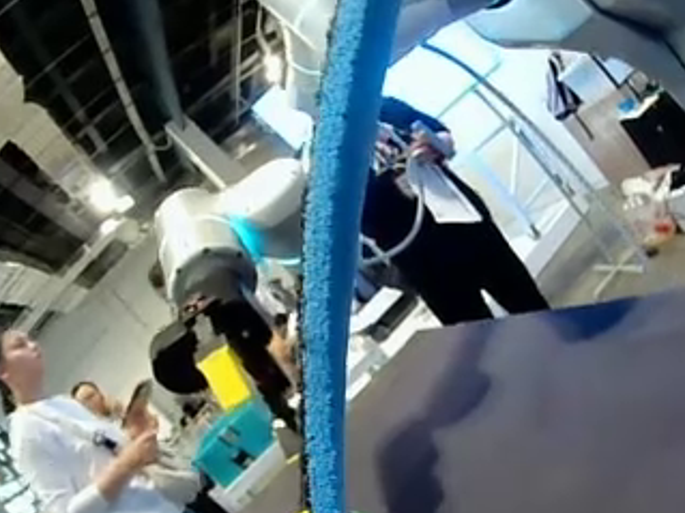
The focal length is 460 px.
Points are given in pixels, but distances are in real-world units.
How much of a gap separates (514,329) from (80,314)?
25.927 feet

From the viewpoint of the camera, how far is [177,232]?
1.592 ft

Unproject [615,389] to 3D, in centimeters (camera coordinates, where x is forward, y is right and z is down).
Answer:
(35.8, 25.8, 11.3)

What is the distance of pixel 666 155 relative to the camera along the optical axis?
194.0 cm

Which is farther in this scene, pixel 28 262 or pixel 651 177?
pixel 28 262

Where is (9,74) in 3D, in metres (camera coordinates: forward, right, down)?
(4.027, -3.852, -2.406)

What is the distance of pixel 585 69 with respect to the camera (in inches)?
95.27

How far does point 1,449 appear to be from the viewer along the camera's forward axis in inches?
239.27

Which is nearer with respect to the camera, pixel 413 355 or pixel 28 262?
pixel 413 355

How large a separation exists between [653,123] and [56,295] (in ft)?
27.50

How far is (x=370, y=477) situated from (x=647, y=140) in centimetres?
235.7

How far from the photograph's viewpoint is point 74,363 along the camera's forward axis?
6.64 meters

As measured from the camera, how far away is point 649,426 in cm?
28.5

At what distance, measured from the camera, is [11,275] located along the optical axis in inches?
237.82

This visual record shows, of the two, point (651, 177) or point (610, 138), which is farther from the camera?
point (610, 138)

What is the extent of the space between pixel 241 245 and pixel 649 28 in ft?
1.96

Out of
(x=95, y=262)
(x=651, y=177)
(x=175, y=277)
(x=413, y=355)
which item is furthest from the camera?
(x=95, y=262)

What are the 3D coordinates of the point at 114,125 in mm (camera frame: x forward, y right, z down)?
(6522, -3613, -2268)

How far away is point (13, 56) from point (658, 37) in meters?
6.17

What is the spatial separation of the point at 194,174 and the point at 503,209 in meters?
6.06

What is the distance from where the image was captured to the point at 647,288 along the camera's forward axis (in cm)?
173.8

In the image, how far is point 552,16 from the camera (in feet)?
1.66

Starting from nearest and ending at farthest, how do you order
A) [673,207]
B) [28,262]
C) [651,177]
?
[673,207] → [651,177] → [28,262]
